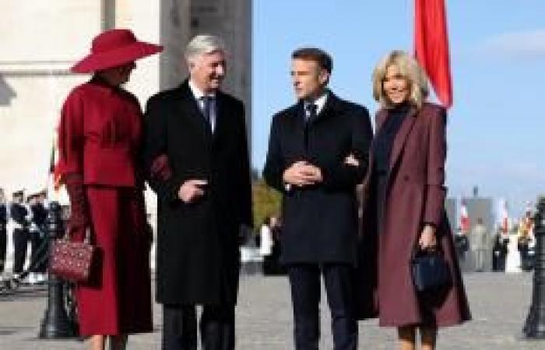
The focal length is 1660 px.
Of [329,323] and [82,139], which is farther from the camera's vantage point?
[329,323]

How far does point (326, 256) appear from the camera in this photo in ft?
29.9

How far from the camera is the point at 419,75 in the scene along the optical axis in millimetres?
9078

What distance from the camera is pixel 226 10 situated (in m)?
39.8

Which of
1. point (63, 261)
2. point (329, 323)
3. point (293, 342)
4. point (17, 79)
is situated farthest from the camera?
point (17, 79)

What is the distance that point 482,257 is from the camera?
48.1 meters

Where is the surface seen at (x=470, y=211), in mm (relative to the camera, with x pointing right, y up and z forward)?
(6314, -1154, 52844)

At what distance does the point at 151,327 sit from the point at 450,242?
170 cm

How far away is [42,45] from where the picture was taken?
33312 millimetres

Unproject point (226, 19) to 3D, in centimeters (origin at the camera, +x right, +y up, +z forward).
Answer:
(-109, 372, 3975)

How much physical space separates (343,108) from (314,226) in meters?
0.69

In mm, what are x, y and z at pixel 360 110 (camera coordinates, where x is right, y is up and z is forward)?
(496, 365, 9312)

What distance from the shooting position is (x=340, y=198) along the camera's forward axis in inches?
362

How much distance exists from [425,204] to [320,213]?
60 centimetres

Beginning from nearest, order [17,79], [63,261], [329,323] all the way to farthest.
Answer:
[63,261], [329,323], [17,79]

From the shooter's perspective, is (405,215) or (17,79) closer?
(405,215)

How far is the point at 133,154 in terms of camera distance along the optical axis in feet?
29.2

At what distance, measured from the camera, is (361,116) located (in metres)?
9.30

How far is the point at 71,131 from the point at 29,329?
780cm

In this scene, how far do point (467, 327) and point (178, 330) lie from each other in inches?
290

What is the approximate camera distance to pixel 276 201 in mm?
71562

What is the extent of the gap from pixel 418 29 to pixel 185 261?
1218 cm

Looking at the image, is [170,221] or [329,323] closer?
[170,221]
